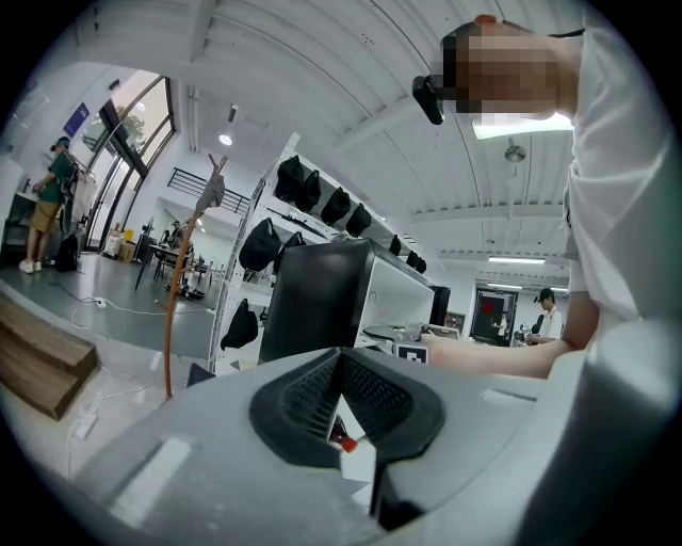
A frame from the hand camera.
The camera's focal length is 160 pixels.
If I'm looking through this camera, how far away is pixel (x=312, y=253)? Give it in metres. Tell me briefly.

The range from the camera to pixel (x=312, y=253) is 0.359 metres.

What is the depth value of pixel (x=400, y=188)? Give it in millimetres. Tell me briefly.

The distance from the camera to pixel (x=400, y=188) is 2276 millimetres.

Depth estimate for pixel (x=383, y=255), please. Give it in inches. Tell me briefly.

Along the camera's viewing axis, pixel (x=383, y=255) is 10.8 inches out.

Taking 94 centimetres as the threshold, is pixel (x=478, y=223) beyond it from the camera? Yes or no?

Yes.

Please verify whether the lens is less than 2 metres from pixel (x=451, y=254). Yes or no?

No.

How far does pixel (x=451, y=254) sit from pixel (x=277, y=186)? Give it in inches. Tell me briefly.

The estimated distance from pixel (x=451, y=254) to pixel (x=277, y=186) is 173.2 inches.

